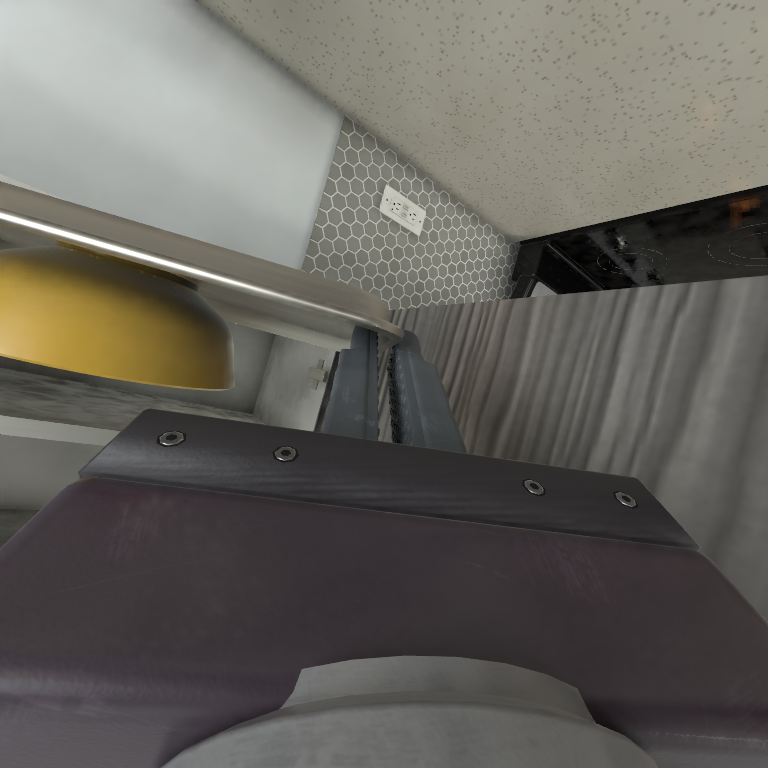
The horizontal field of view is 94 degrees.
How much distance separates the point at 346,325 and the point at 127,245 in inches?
5.68

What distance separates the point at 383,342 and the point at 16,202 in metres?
0.140

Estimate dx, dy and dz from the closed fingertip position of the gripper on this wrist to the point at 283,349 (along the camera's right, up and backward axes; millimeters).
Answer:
(-186, 46, -480)

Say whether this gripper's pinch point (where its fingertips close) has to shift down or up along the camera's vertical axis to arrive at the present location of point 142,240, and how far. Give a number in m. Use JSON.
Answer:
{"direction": "up", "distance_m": 0.032}

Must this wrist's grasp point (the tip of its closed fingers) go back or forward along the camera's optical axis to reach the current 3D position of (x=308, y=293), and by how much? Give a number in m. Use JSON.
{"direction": "back", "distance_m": 0.054}

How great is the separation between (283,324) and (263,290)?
0.733 feet

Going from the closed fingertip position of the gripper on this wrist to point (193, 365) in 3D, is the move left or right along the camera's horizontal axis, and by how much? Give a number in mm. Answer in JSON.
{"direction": "left", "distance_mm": 106}

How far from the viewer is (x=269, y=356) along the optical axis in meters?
0.726

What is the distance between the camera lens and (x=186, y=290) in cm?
21.6

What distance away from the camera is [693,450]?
152 mm

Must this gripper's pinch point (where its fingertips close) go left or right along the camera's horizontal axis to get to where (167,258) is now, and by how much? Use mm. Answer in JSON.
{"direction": "left", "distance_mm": 71}

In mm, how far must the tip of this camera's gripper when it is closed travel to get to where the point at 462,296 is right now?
883

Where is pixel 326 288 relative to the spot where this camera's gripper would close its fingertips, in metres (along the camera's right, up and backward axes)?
(-0.020, 0.017, 0.053)

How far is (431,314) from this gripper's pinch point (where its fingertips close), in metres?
0.157

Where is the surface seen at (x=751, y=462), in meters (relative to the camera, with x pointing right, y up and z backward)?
(0.141, -0.030, -0.137)

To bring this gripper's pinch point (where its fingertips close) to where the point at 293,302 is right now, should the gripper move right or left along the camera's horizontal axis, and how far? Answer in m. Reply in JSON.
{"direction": "left", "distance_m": 0.031}

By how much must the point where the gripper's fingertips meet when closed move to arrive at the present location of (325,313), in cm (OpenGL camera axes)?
(-2.0, 0.6, 5.9)

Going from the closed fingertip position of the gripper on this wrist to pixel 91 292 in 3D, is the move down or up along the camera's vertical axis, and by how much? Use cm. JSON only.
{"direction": "up", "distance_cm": 2.5}

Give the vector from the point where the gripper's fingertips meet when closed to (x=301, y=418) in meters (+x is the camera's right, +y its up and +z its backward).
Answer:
(-0.120, -0.069, -0.339)

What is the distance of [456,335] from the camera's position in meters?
0.293
